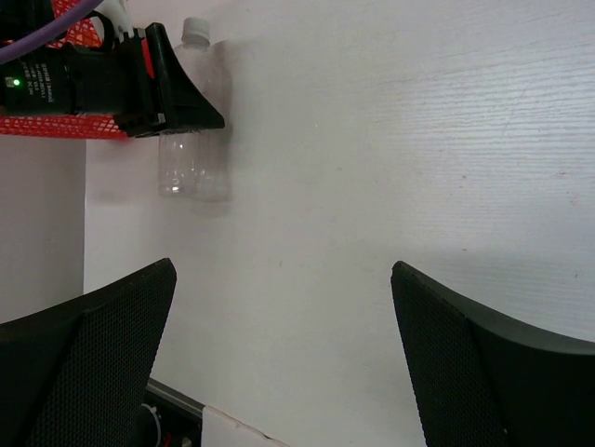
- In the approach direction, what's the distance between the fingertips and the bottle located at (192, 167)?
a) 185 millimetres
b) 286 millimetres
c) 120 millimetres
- b
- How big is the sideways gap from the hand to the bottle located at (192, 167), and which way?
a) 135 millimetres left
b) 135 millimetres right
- a
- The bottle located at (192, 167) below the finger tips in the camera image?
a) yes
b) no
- b
